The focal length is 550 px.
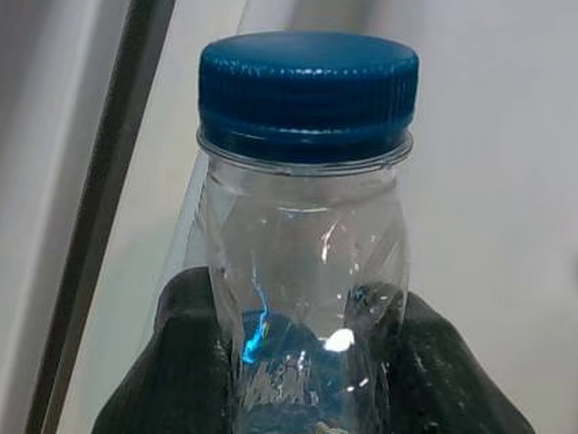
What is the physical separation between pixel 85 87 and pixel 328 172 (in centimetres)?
18.8

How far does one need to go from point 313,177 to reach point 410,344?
0.083 ft

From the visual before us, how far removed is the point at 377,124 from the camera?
0.069 metres

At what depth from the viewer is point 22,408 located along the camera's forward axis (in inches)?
10.43

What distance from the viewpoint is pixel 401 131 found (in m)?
0.073

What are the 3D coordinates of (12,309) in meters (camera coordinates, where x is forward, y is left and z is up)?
(0.257, 0.135, -0.045)

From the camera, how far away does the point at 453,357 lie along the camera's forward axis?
0.233 feet

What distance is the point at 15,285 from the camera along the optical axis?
256 mm

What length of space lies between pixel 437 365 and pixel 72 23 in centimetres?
21.6

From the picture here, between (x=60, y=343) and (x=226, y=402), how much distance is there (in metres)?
0.229

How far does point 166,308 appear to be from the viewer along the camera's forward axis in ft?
0.242

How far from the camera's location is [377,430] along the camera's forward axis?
0.075m

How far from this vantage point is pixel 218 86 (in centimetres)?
6.8

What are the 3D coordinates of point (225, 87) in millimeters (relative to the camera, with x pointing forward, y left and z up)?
(68, 8, 16)
